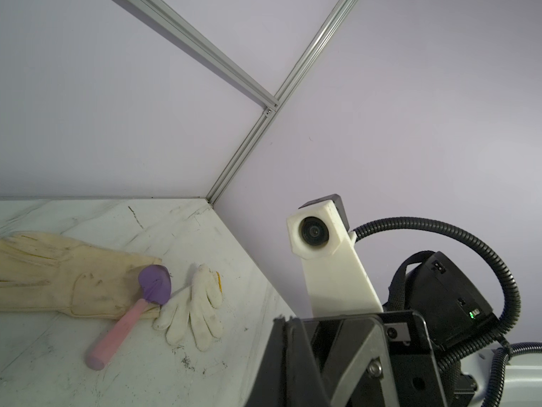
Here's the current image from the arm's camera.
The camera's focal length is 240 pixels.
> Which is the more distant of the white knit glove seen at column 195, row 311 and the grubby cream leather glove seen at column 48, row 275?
The white knit glove
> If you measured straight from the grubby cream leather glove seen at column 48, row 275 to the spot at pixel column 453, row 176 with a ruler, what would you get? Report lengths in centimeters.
About 84.4 cm
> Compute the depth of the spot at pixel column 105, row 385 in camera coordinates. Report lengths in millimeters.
About 344 mm
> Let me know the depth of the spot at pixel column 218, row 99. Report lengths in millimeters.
About 626 mm
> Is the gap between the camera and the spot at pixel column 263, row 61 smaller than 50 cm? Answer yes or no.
No
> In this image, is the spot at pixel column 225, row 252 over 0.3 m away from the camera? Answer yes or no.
Yes
